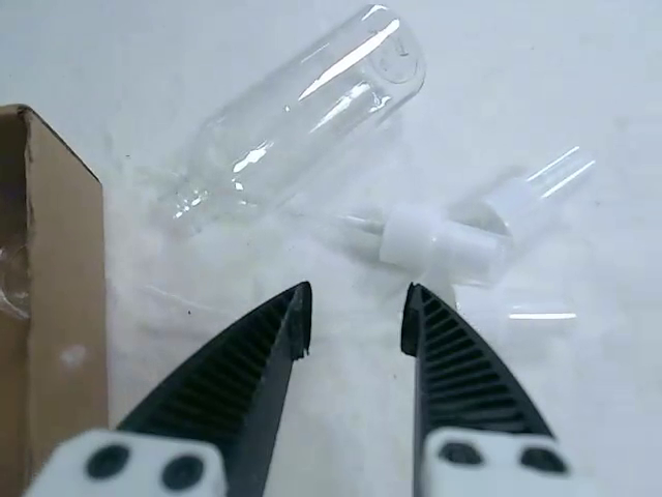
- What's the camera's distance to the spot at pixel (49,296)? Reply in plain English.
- The camera is 14.1cm from the spot at pixel (49,296).
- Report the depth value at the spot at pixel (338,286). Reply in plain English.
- I'd estimate 18.7cm.
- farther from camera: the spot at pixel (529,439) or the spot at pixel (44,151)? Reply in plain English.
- I'd go with the spot at pixel (44,151).
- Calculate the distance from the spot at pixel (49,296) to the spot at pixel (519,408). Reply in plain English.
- I get 13.0cm.
